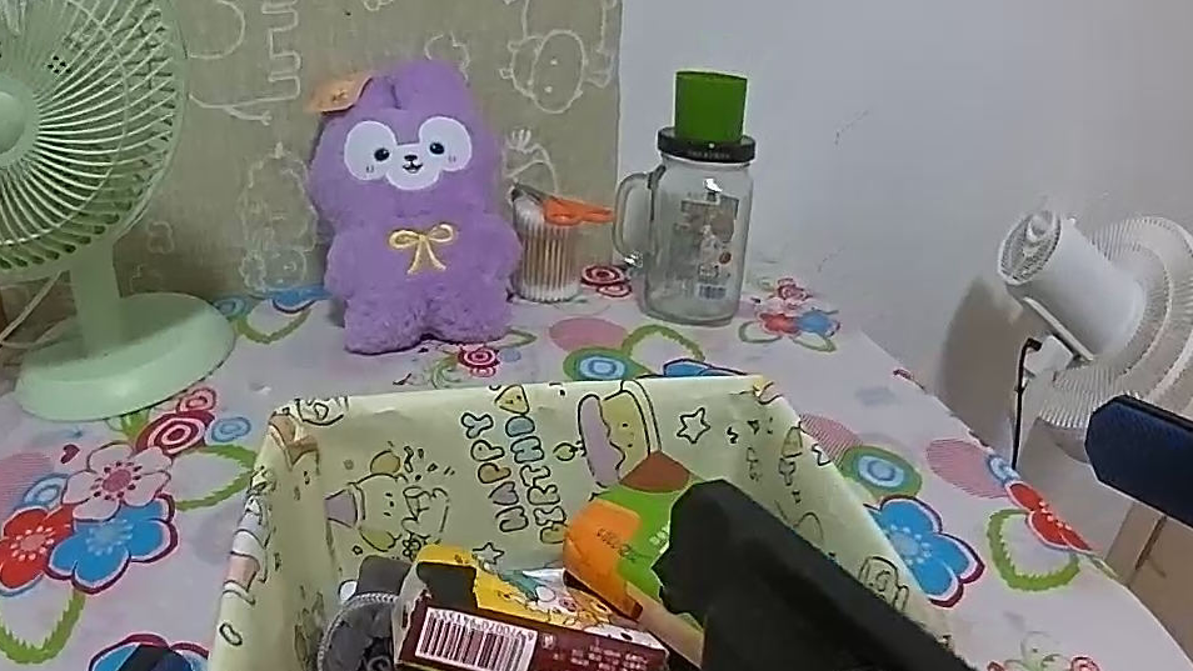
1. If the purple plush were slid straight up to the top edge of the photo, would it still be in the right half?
no
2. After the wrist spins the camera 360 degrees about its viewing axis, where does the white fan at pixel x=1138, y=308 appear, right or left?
right
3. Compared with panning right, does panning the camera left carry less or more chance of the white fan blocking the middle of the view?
less
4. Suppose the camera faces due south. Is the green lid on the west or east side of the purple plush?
west
